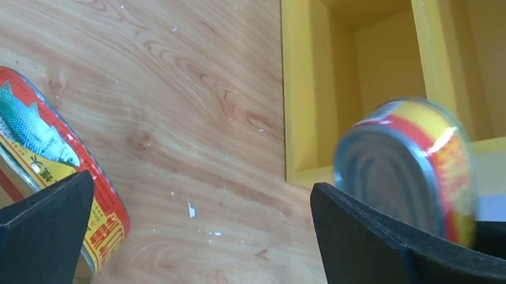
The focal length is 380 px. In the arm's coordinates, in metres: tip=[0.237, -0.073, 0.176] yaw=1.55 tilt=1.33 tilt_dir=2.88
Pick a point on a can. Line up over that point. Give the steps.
Can: pixel (1, 141)
Spot straight below the gripper: (36, 224)
Offset right in the image: about -0.050 m
Offset up in the image: about 0.031 m
Image right, in the arm's axes = (cos(yaw), sin(yaw)) = (cos(1.55), sin(1.55)) = (0.021, 1.000)
Image up, in the arm's axes = (-sin(yaw), cos(yaw)) = (-1.000, 0.021)
Move = offset right * image right + offset up * image up = -0.050 * (0.021, 1.000) + 0.031 * (-1.000, 0.021) = (-0.032, -0.049) m
New position = tip + move = (0.237, -0.073) + (-0.032, -0.049) = (0.205, -0.122) m
Length of the move = sqrt((-0.032)^2 + (-0.049)^2) = 0.059 m
Lined up to begin with (within 0.02 m)? 0.059 >= 0.02, so no
